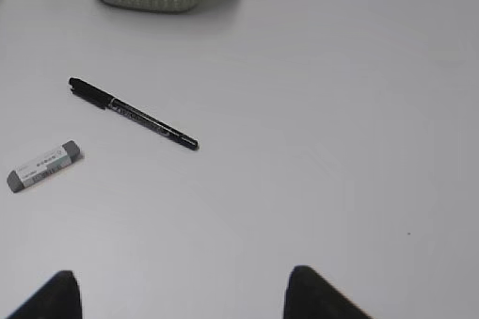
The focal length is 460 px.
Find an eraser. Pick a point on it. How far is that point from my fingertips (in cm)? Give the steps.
Where the fingertips would meet: pixel (184, 304), depth ≈ 12.1 cm
Eraser: pixel (44, 166), depth ≈ 38.6 cm
Forward = object depth - fingertip depth = 38.6 - 12.1 = 26.5 cm
Right of the fingertips ≈ -11.9 cm
Down from the fingertips ≈ -6.0 cm
Straight-line distance = sqrt(forward^2 + right^2 + down^2) = sqrt(26.5^2 + (-11.9)^2 + (-6.0)^2) = 29.7 cm
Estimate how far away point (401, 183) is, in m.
0.392
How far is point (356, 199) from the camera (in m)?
0.385
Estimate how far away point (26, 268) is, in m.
0.355
